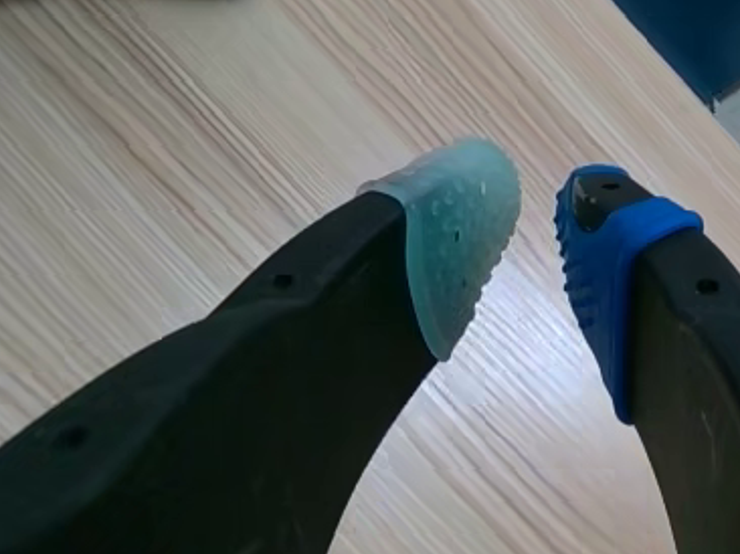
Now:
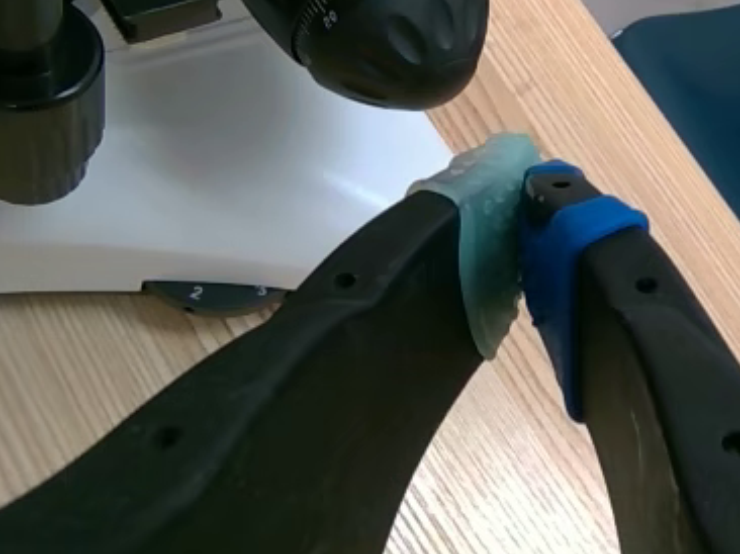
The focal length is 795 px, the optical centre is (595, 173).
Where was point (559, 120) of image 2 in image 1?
out of view
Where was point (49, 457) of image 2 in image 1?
out of view
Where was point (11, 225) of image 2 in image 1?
out of view
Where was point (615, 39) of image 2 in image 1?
out of view
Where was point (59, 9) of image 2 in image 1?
out of view
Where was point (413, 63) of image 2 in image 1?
out of view
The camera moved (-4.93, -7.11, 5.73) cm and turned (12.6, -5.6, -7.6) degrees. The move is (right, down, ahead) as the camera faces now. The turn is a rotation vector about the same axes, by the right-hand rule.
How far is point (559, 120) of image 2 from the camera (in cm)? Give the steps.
In image 1: out of view, so can't triangulate
Estimated depth ≈ 36.5 cm
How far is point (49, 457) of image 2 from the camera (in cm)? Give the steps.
In image 1: out of view, so can't triangulate
Estimated depth ≈ 21.5 cm
